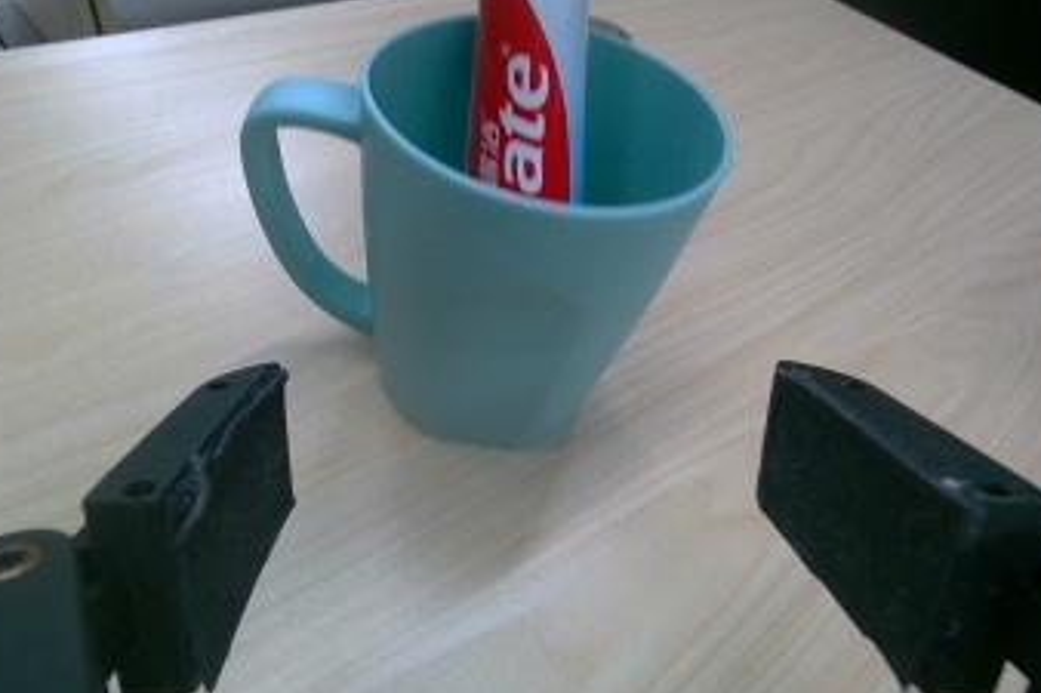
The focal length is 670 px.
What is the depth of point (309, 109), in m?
0.157
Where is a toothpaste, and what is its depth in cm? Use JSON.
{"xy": [528, 78], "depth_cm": 14.7}
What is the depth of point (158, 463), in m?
0.070
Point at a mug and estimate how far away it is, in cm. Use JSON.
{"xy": [497, 306], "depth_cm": 15.5}
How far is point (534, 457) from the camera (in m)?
0.214
